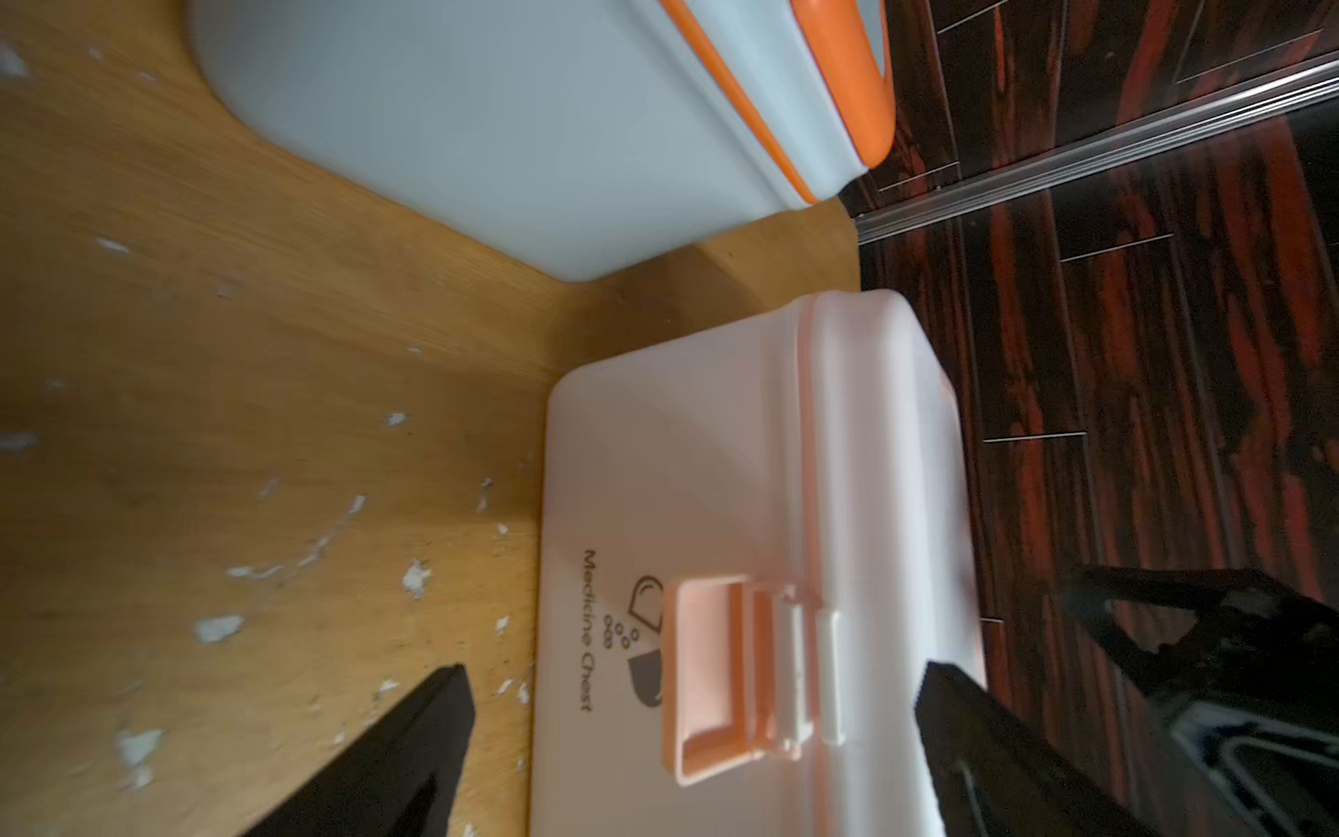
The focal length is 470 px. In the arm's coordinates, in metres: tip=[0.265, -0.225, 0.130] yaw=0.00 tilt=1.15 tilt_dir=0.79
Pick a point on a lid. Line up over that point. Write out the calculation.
Lid: at (797, 660)
Going straight down, the gripper lands at: (686, 689)
Gap right in the image ~ 0.047 m
Gap up in the image ~ -0.003 m
Image right, in the arm's axes = (cos(yaw), sin(yaw)) = (cos(0.00), sin(0.00)) = (1.000, 0.000)
Image up, in the arm's axes = (-sin(yaw), cos(yaw)) = (0.000, 1.000)
Move = gap right * image right + gap up * image up = 0.047 * (1.000, 0.000) + (-0.003) * (0.000, 1.000) = (0.047, -0.003) m
Goal = tip + move = (0.265, -0.225) + (0.047, -0.003) = (0.312, -0.228) m
Distance to move = sqrt(0.047**2 + (-0.003)**2) = 0.047 m
Lined up before the move (within 0.02 m)? 0.047 >= 0.02, so no
